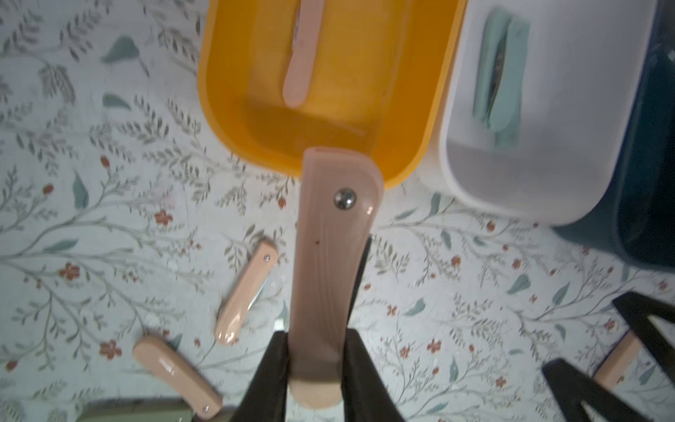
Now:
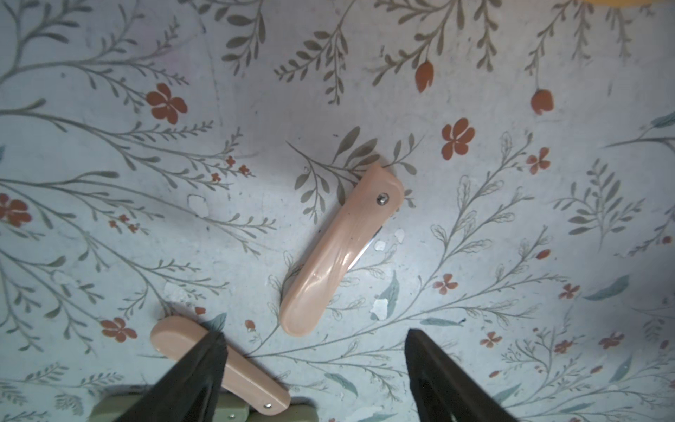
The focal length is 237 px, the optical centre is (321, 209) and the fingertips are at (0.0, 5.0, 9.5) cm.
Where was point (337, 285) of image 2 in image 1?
[249, 310]
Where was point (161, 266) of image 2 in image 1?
[146, 301]
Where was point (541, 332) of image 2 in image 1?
[386, 341]
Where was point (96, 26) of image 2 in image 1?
[137, 189]
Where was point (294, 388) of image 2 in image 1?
[226, 396]
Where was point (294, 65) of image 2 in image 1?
[223, 201]
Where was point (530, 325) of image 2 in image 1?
[377, 335]
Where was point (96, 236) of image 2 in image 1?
[113, 284]
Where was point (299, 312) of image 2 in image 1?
[226, 327]
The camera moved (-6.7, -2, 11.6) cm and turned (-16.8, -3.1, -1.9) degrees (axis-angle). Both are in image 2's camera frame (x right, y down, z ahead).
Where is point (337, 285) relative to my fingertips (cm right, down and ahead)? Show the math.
In image 1: (249, 310)
Lens distortion: small
Corrected for the turn = (249, 310) rotated by (16.8, 3.1, 1.9) degrees = (266, 232)
Disparity in x = 266 - 337 = -71 px
Pixels from centre = 266 - 321 = -55 px
Depth = (focal length * move right - pixels from centre * move ahead) / disparity = (237 * (-6.7) - (-55) * 11.6) / (-71) = (-1587.9 - (-638)) / (-71) = -949.9 / (-71) = 13.4 cm
Right of the camera ~ 0.9 cm
Down from the camera ~ 4.0 cm
Offset = (right, down, depth) - fingertips = (0.9, 4.0, 13.4) - (0.0, 5.0, 9.5) = (0.9, -1.0, 3.9) cm
Between the fingers? no
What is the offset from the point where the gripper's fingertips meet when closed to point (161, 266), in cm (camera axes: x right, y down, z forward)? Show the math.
In image 1: (146, 301)
Lens distortion: small, but non-square pixels can throw off triangulation
Depth ~ 12.6 cm
Right of the camera ~ -8.5 cm
Down from the camera ~ 2.8 cm
Offset = (right, down, depth) - fingertips = (-8.5, 2.8, 12.6) - (0.0, 5.0, 9.5) = (-8.5, -2.2, 3.1) cm
Between the fingers? no
